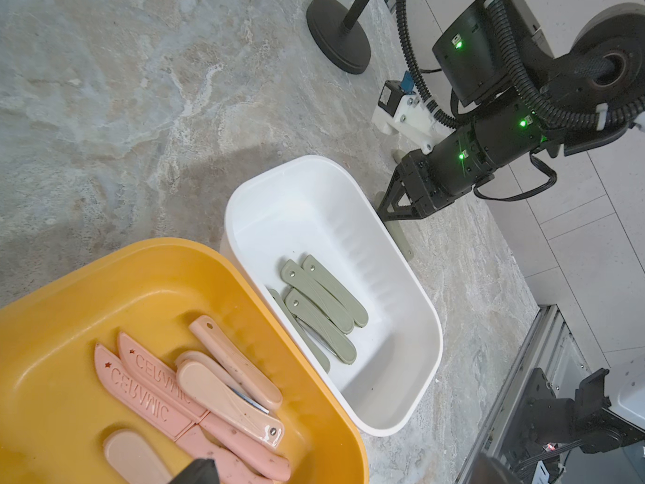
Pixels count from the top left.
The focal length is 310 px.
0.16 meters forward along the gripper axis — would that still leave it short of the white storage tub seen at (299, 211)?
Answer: Yes
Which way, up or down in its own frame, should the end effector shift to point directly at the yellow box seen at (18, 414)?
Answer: Shift down.
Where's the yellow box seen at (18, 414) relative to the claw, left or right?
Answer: Left, as far as I can tell.
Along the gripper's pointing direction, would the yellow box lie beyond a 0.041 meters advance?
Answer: Yes
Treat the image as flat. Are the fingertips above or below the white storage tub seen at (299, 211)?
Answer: In the image, the fingertips are below the white storage tub seen at (299, 211).
